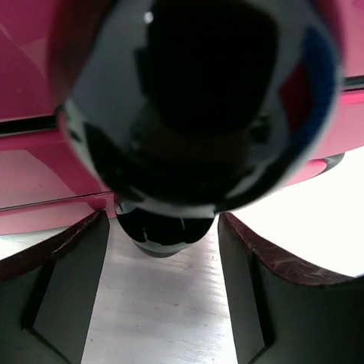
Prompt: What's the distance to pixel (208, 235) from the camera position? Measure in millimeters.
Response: About 181 mm.

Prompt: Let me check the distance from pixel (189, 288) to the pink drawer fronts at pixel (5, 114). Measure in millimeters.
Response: Best guess: 139 mm.

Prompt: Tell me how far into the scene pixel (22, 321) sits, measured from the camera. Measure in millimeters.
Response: The depth is 66 mm.

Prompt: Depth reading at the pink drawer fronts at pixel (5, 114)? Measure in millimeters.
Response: Roughly 61 mm from the viewpoint.

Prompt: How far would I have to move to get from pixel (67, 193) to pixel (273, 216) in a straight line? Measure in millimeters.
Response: Just about 131 mm.

